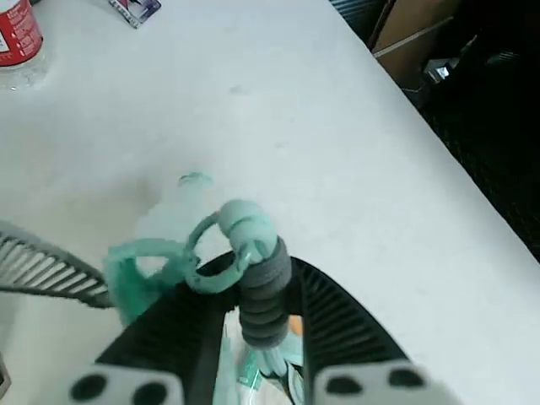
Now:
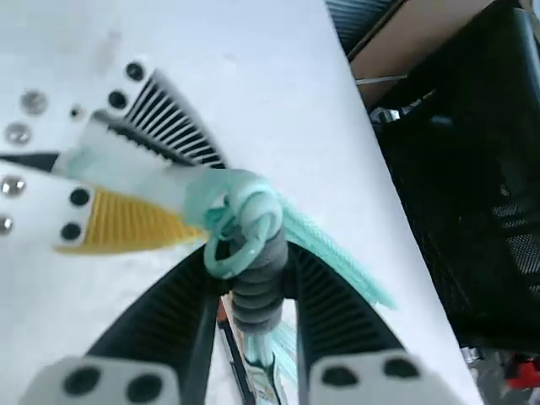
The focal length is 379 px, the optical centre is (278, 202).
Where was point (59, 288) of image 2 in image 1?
hidden
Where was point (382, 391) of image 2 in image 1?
on the gripper
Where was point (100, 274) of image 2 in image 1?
hidden
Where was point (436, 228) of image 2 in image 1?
[489, 171]
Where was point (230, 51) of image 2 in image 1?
[208, 78]
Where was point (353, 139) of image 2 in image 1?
[362, 116]
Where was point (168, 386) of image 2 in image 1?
on the gripper
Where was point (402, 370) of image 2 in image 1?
on the gripper
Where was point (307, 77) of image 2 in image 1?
[294, 70]
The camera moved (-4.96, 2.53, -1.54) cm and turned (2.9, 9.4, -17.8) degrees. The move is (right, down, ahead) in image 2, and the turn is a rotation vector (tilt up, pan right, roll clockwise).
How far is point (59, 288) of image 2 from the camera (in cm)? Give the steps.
Match in image 1: hidden, so can't triangulate
Depth by eye ≈ 27.9 cm
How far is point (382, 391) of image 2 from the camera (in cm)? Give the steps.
Match in image 1: it moves with the camera, so can't triangulate
Depth by eye ≈ 7.3 cm
